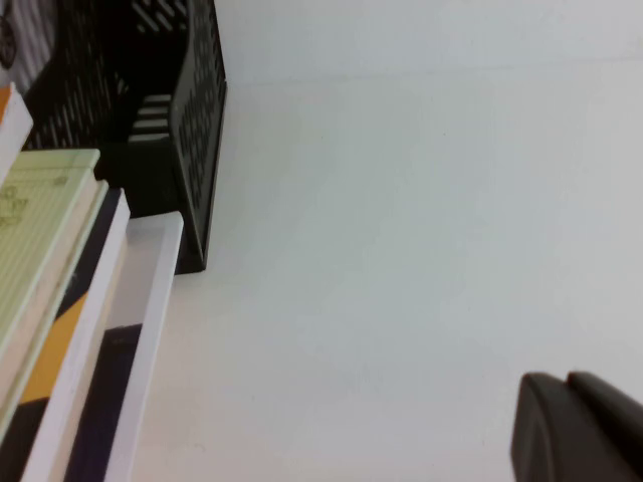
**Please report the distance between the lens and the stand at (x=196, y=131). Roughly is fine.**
Roughly 15 in from the viewpoint.

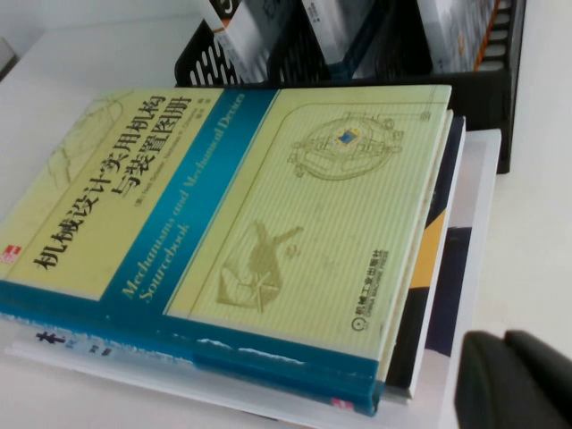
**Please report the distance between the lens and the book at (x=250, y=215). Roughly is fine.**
Roughly 12 in from the viewpoint.

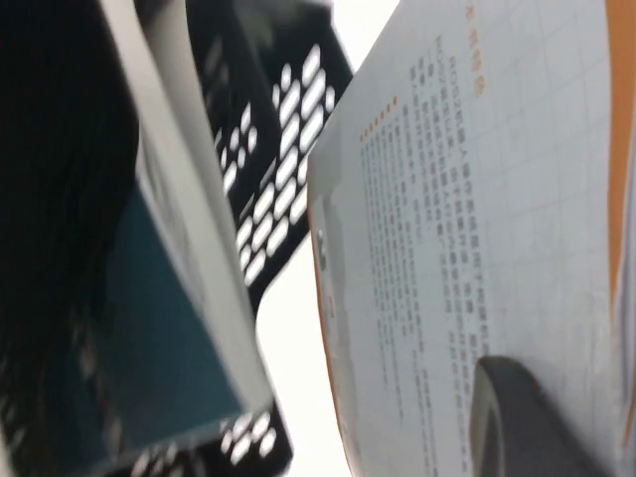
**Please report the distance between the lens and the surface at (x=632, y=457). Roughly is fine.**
Roughly 4 in from the viewpoint.

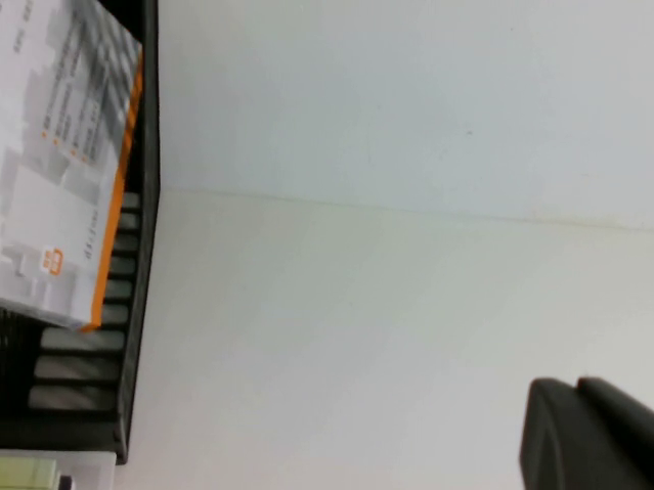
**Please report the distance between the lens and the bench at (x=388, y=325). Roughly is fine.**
Roughly 22 in from the viewpoint.

